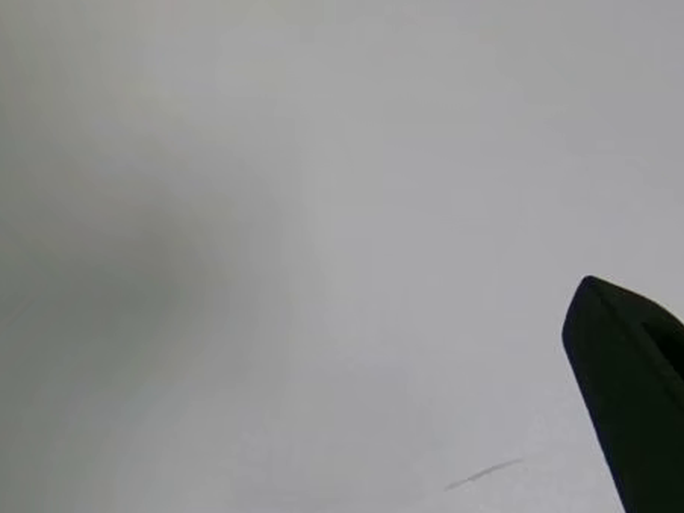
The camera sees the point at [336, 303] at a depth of 30.6 cm.
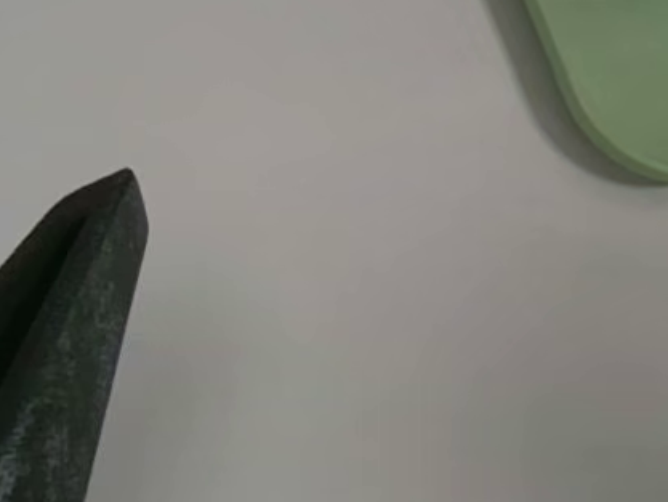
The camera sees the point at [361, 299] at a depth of 26.9 cm.
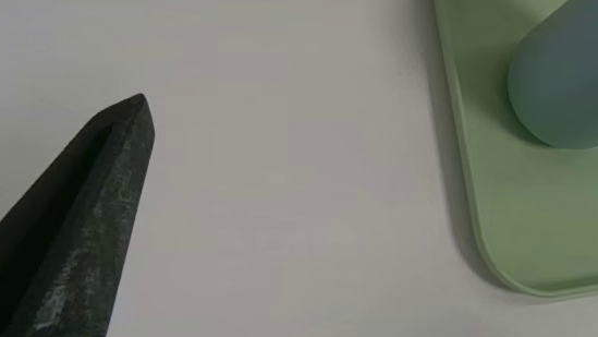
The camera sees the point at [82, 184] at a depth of 9.7 cm.
